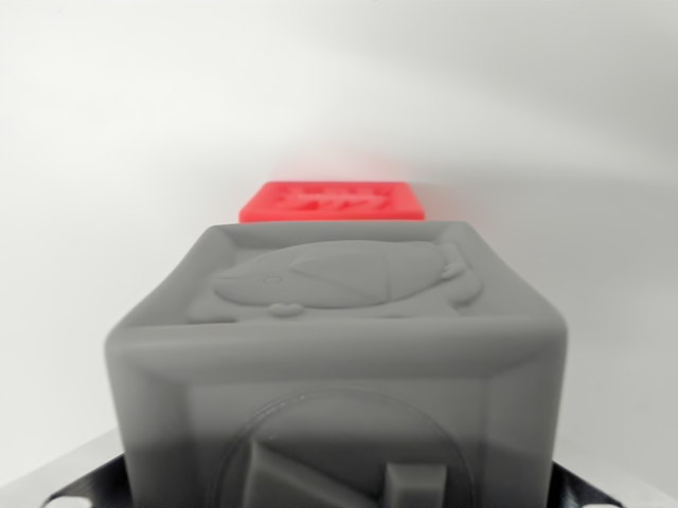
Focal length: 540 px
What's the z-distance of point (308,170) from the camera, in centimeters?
19.8 cm.
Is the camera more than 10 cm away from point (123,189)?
Yes.
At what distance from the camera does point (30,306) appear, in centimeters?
21.4 cm.
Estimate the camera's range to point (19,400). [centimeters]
22.5 cm.
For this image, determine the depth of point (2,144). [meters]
0.196 m.
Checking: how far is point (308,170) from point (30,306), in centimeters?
12.3 cm.
